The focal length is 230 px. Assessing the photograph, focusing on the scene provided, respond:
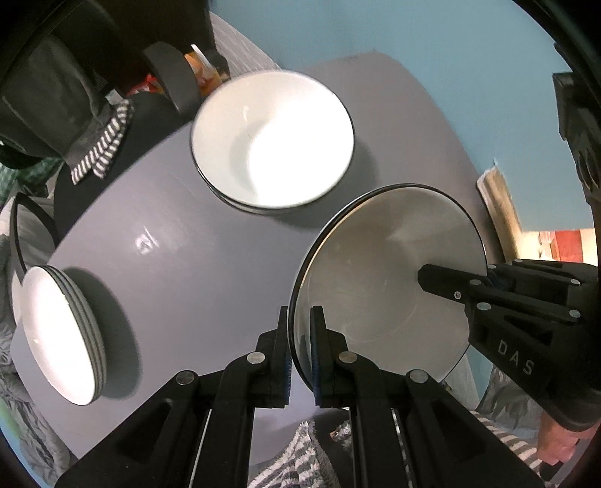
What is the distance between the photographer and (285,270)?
20.6 cm

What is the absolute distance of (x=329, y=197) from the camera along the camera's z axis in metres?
0.210

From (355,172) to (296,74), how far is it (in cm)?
11.2

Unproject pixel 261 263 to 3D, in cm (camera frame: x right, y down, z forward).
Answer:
(-3.3, 1.0, 20.3)

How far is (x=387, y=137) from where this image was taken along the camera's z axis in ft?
0.711

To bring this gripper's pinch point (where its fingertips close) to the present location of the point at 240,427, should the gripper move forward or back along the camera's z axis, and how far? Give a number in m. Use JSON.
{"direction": "back", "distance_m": 0.084}

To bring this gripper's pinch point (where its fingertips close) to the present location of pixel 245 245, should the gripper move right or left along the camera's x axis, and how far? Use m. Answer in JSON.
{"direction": "left", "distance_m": 0.047}

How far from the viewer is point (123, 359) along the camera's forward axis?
184 millimetres

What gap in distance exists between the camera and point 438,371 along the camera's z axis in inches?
4.16

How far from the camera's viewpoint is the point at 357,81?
21.3 centimetres

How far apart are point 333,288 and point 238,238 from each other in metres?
0.104

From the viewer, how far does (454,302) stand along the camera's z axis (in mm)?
116

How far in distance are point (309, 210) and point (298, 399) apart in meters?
0.194

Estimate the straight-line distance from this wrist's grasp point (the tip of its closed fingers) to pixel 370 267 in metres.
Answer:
0.053

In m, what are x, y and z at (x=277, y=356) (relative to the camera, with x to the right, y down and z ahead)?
(-0.008, 0.039, 0.081)

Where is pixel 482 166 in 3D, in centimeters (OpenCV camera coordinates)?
(24.6, -11.5, 21.8)

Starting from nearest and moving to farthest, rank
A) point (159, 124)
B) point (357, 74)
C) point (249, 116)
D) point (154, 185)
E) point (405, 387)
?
point (405, 387), point (249, 116), point (154, 185), point (357, 74), point (159, 124)

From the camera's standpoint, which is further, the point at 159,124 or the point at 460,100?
the point at 159,124

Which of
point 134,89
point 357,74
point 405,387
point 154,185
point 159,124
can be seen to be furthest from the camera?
point 134,89

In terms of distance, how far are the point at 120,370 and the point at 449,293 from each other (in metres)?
0.325

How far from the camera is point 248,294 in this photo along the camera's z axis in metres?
0.202

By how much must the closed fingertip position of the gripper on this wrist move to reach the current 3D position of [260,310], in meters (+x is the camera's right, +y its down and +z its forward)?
(-0.035, 0.018, 0.073)

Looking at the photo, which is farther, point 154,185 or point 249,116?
point 154,185

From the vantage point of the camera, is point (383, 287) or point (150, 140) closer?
point (383, 287)

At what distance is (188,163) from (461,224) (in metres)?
0.227

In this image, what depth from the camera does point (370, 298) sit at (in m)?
0.142

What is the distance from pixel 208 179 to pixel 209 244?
0.072 m
